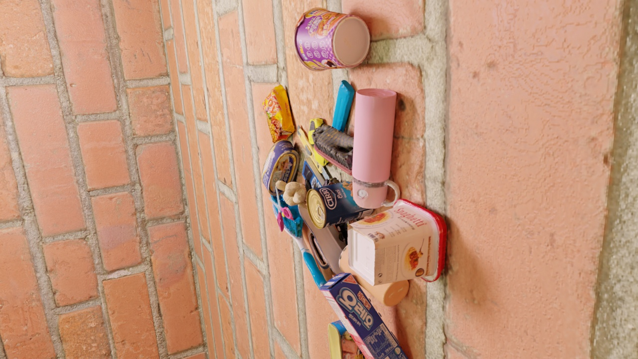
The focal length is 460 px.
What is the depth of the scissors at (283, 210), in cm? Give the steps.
Edge pixels: (275, 191), (283, 230)
Actual size across the line of sight ≈ 10.0 cm
Size in pixels = sqrt((283 - 275)^2 + (230 - 191)^2) = 40 px
Distance from the camera = focal length * actual size / size in pixels = 460 * 10.0 / 40 = 115.0 cm
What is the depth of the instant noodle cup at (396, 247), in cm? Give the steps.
Edge pixels: (347, 242), (446, 242)
Actual size across the line of sight ≈ 15.2 cm
Size in pixels = 446 - 347 = 99 px
Distance from the camera = focal length * actual size / size in pixels = 460 * 15.2 / 99 = 70.6 cm
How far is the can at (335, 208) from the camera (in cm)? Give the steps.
Edge pixels: (314, 224), (372, 209)
Actual size across the line of sight ≈ 11.3 cm
Size in pixels = sqrt((372 - 314)^2 + (224 - 209)^2) = 60 px
Distance from the camera = focal length * actual size / size in pixels = 460 * 11.3 / 60 = 86.6 cm
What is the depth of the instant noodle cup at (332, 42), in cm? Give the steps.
Edge pixels: (294, 39), (370, 39)
Actual size across the line of sight ≈ 13.1 cm
Size in pixels = 370 - 294 = 76 px
Distance from the camera = focal length * actual size / size in pixels = 460 * 13.1 / 76 = 79.3 cm
